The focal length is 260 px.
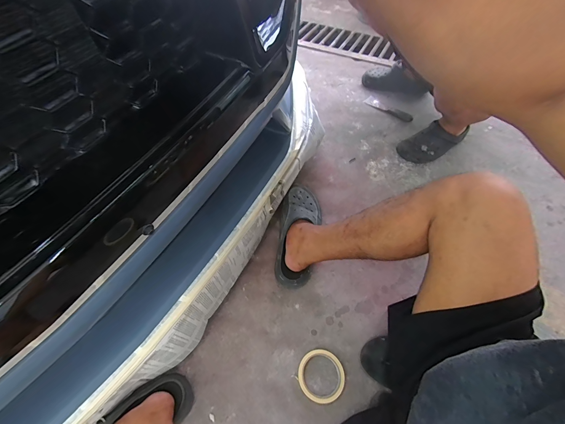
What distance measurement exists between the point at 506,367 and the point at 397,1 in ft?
1.103

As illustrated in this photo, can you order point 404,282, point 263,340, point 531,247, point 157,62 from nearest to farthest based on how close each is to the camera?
point 157,62
point 531,247
point 263,340
point 404,282

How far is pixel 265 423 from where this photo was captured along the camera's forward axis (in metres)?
0.533

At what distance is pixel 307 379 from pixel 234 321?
20.9 centimetres

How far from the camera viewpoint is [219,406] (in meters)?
0.551

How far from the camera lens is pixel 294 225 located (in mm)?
651

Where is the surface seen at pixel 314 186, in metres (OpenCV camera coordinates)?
(0.104, -0.082, 0.838)

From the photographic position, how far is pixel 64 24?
0.675 feet

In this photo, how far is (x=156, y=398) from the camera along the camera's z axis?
1.669 feet

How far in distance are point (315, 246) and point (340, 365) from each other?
0.860 feet

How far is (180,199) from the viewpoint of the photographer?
34.9 centimetres

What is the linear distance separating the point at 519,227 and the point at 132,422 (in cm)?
71.2

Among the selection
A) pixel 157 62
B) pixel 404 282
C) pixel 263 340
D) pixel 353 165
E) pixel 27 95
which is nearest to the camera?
pixel 27 95

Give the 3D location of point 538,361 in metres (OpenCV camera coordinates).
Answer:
(0.226, 0.132, 0.232)

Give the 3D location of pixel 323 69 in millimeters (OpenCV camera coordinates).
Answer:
(184, -644, 1185)

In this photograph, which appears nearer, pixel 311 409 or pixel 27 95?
pixel 27 95

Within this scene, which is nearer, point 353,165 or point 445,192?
point 445,192

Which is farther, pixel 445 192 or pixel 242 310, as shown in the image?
pixel 242 310

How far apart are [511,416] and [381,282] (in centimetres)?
43.5

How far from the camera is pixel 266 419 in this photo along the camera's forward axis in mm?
537

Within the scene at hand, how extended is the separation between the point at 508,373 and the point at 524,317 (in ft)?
0.742

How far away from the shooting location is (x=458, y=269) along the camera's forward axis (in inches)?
16.52

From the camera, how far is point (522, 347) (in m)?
0.247
